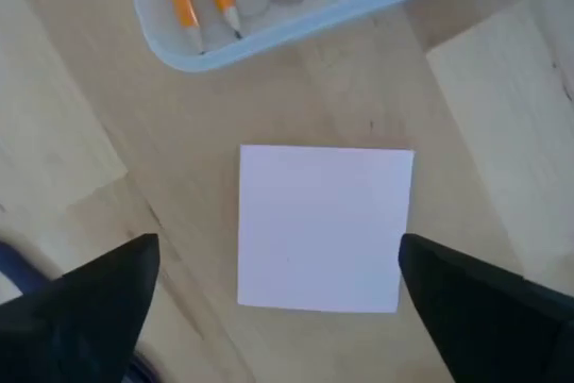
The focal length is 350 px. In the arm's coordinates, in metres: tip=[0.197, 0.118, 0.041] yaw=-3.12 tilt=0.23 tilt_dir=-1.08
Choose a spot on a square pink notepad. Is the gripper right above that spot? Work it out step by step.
Square pink notepad: pixel (324, 195)
Where the gripper would land: (286, 215)
Gap right in the image ≈ 0.017 m
Gap up in the image ≈ 0.010 m
Image right, in the arm's axes = (cos(yaw), sin(yaw)) = (cos(-3.12), sin(-3.12)) = (-1.000, -0.022)
Image up, in the arm's axes = (-sin(yaw), cos(yaw)) = (0.022, -1.000)
Move = gap right · image right + gap up · image up = 0.017 · (-1.000, -0.022) + 0.010 · (0.022, -1.000) = (-0.017, -0.010) m
Target = tip + move = (0.197, 0.118) + (-0.017, -0.010) = (0.180, 0.108) m
Distance to move = √((-0.017)² + (-0.010)²) = 0.01972 m
Lined up (within 0.02 m)? 0.01972 < 0.02, so yes
